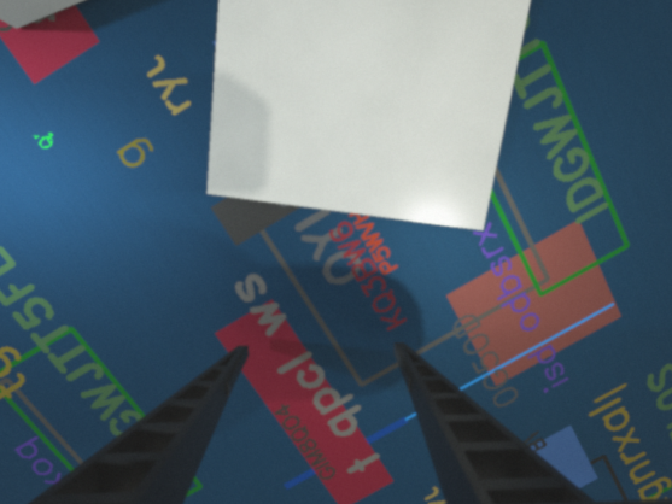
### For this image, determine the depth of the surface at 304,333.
From where the picture was taken, the surface at 304,333 is about 4.9 in away.

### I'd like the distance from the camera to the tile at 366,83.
From the viewpoint of this photo, the tile at 366,83 is 4.1 in away.

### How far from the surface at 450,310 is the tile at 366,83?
A string stretched from the tile at 366,83 to the surface at 450,310 would measure 3.6 in.

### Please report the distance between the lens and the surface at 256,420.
The depth at the surface at 256,420 is 5.2 in.

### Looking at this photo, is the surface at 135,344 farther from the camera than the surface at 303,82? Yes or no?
yes

